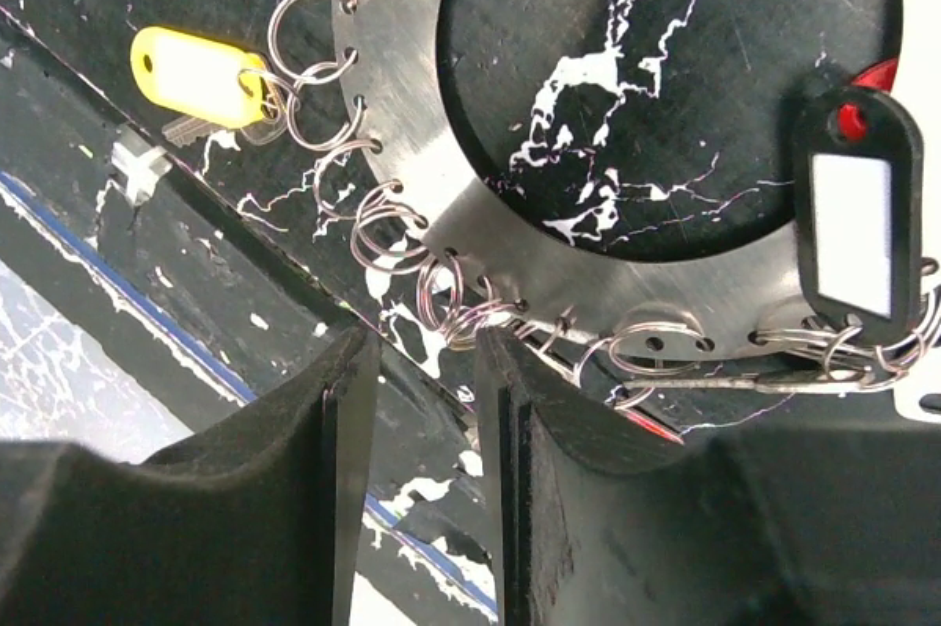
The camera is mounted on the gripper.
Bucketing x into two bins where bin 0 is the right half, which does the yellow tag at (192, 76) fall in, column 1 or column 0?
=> column 1
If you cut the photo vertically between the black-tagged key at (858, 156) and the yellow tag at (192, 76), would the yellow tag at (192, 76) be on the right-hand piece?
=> no
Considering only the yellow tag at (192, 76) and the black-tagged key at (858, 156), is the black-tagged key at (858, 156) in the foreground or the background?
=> the foreground
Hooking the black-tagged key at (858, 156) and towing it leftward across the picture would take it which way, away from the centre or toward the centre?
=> toward the centre
